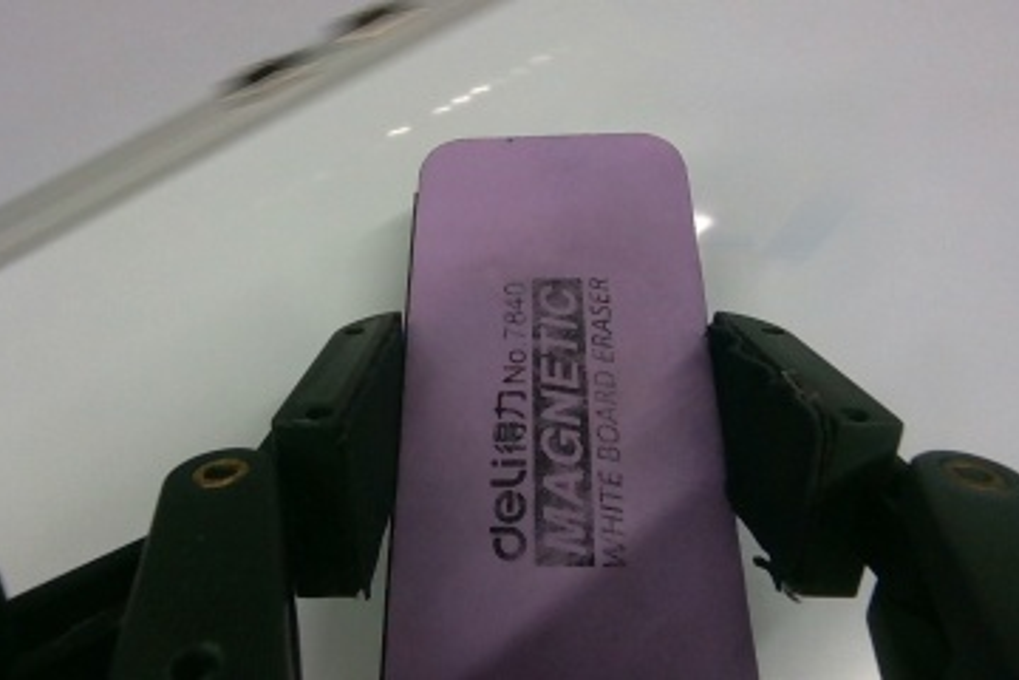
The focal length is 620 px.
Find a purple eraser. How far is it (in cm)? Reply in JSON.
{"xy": [567, 576], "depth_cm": 7.8}
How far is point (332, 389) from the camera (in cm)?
7.5
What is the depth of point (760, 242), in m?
0.139
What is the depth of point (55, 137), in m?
0.176
